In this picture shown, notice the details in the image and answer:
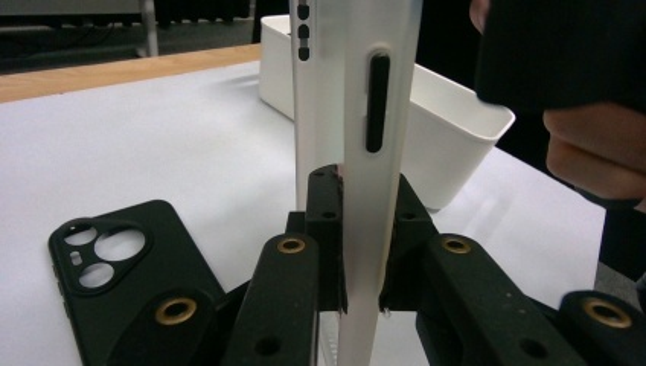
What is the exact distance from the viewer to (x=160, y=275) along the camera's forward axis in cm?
20.6

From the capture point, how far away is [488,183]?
393mm

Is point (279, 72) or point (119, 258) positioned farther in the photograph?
point (279, 72)

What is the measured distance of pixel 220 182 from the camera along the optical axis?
295mm

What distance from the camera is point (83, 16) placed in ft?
4.773

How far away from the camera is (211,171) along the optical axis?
0.302 meters

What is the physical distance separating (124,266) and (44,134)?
17.6 centimetres

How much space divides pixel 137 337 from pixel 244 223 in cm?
21.8

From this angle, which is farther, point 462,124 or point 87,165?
point 462,124

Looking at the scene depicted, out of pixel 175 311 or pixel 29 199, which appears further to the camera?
pixel 29 199

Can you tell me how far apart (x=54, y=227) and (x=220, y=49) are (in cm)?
42.1

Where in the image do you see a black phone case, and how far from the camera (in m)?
(115, 267), 0.202 m

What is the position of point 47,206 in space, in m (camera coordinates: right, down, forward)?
(-0.198, 0.017, 0.235)

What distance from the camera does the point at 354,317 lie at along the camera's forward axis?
0.086 m

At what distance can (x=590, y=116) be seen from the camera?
0.127 m

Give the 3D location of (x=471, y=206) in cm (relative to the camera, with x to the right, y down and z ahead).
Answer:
(15.8, 2.5, 35.2)

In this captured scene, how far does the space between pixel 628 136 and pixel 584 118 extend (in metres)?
0.015

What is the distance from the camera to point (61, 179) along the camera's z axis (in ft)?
0.842
